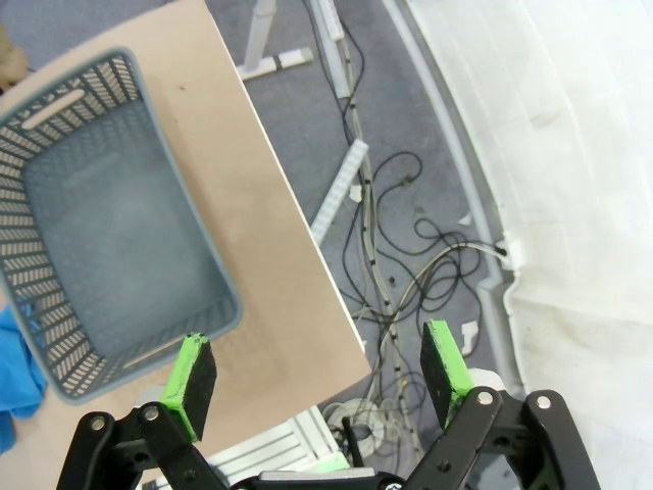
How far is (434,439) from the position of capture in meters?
1.534

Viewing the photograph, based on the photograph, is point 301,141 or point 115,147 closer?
point 115,147

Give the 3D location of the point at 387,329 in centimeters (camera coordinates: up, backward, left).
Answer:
(-30.0, -148.5, -24.8)

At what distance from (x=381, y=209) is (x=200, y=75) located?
111.0cm

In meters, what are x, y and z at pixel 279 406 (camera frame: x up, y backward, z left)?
(-0.202, -0.467, 0.064)

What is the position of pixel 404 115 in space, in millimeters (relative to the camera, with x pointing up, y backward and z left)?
(588, -1460, -328)

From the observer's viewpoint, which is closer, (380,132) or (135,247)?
(135,247)

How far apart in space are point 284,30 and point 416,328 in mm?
1360

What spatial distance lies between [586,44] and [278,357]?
1.147 m

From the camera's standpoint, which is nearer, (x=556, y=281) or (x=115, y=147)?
(x=115, y=147)

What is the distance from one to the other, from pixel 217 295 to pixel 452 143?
1.397 metres

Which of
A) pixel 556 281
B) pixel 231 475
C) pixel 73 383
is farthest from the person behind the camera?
pixel 556 281

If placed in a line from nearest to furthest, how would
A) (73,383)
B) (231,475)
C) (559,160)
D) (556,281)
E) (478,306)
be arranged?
(73,383) → (231,475) → (559,160) → (556,281) → (478,306)

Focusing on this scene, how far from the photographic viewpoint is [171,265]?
41.8 centimetres

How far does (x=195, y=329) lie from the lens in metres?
0.367

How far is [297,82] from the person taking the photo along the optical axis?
133.2cm

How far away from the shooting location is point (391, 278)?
1.486 m

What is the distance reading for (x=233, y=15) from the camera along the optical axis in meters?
1.239

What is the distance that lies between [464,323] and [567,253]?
57.5cm

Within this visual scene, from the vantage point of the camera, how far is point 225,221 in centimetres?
43.6

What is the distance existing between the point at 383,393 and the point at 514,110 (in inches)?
48.68

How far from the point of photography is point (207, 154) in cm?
42.5

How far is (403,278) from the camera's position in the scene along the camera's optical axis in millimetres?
1500
